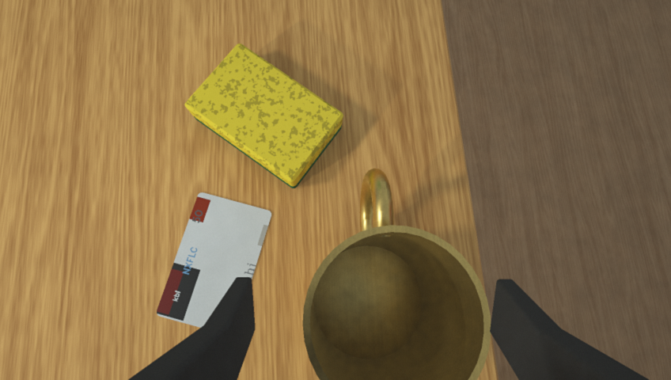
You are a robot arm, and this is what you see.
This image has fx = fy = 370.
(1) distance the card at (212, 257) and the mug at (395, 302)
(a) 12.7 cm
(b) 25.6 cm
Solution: (a)
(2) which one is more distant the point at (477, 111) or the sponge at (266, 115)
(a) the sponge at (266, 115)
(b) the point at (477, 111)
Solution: (b)
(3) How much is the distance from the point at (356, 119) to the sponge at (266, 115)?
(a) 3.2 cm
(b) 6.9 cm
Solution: (b)
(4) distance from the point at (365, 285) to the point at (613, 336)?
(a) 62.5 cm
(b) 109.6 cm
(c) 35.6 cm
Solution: (b)
